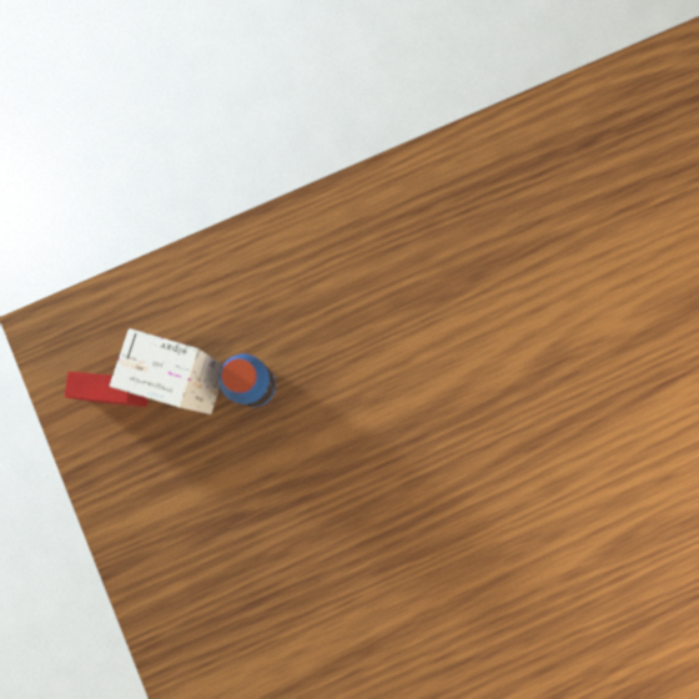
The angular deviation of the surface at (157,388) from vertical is 90°.
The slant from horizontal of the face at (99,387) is 0°.
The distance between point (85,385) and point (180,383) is 12.9 centimetres.
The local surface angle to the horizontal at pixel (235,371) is 0°.
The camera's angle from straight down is 7°.
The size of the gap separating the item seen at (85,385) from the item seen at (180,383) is 0.6 centimetres.
